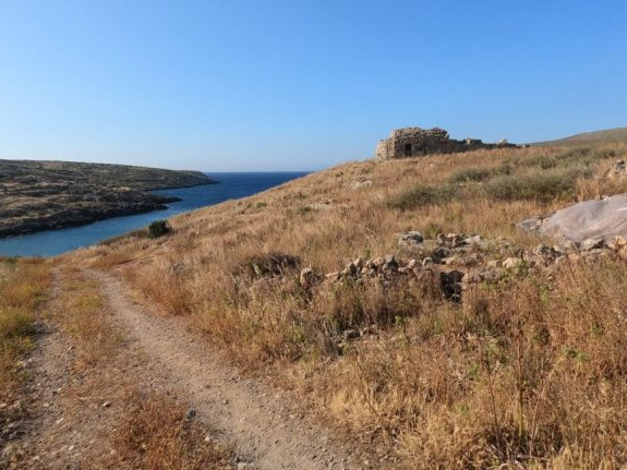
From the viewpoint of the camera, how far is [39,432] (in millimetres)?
3736

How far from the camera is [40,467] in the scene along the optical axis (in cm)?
319

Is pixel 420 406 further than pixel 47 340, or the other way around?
pixel 47 340

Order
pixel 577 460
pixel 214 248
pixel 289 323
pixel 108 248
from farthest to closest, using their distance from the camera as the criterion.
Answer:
1. pixel 108 248
2. pixel 214 248
3. pixel 289 323
4. pixel 577 460

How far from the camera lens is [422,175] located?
21.0 meters

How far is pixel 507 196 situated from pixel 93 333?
11.6m

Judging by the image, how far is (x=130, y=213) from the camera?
69162mm

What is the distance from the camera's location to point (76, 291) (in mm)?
10955

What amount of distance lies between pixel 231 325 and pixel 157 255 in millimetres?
10519

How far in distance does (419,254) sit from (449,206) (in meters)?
4.94

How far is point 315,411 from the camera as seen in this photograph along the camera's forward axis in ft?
12.9

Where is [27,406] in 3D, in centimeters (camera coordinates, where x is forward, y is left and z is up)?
(426, 330, -198)

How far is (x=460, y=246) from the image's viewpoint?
26.0 feet

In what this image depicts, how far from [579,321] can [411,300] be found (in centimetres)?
196

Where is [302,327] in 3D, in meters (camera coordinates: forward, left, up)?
(5.25, 0.16, -1.22)

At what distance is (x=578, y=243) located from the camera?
711 centimetres

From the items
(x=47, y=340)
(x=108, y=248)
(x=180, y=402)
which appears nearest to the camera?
(x=180, y=402)

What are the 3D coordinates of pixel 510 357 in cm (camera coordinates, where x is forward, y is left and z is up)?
(382, -176, -111)

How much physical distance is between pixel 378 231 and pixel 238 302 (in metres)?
4.81

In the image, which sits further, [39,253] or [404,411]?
[39,253]

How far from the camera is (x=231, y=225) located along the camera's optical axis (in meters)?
18.6

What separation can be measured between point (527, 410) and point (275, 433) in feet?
6.78

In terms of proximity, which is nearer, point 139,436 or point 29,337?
point 139,436
